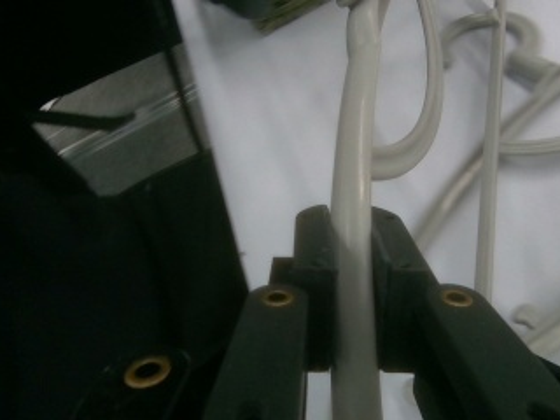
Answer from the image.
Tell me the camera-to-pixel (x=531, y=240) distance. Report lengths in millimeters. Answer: 181 millimetres
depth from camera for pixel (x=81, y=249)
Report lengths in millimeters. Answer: 312 millimetres
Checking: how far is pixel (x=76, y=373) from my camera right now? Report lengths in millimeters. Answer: 256 millimetres
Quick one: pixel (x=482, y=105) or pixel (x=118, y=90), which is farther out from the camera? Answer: pixel (x=118, y=90)
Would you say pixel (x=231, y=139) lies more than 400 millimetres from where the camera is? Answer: no
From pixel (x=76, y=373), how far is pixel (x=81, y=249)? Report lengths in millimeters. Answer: 97 millimetres
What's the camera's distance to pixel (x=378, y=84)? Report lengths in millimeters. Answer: 262 millimetres
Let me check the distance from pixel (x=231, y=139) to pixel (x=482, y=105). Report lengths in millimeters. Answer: 173 millimetres
